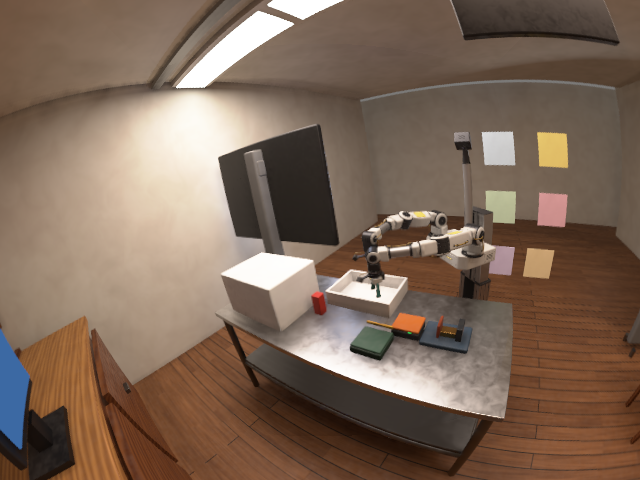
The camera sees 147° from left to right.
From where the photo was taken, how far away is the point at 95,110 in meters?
1.481

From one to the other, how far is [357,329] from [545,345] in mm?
1990

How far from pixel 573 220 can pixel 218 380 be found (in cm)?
732.1

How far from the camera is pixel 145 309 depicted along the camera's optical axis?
2.116 metres

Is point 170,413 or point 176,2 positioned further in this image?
point 170,413

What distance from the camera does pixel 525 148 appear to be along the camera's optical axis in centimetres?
398.6

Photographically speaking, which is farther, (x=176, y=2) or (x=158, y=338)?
(x=158, y=338)

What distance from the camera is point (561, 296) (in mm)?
1983

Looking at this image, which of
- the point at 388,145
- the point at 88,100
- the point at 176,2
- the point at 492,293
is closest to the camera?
the point at 176,2

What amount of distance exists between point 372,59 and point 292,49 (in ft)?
3.889

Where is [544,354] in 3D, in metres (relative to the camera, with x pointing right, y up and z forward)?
(2.030, -1.035, 1.439)

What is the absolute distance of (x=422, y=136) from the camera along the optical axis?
17.788 ft

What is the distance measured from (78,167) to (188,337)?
87.01 inches

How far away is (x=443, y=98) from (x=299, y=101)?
3542mm

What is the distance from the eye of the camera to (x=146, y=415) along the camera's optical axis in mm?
1306

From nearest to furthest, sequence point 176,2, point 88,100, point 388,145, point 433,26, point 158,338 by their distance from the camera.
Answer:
point 176,2, point 88,100, point 433,26, point 158,338, point 388,145

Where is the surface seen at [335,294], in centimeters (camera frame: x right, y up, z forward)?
(9.7, -34.0, 153.2)

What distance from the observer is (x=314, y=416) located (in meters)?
1.587

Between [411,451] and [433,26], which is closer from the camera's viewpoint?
[411,451]

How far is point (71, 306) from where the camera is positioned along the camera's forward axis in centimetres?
145.6

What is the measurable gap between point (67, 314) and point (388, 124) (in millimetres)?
7077

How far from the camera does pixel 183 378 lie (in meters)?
2.054

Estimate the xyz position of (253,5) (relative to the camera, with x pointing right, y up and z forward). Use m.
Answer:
(-0.465, 1.638, 1.155)
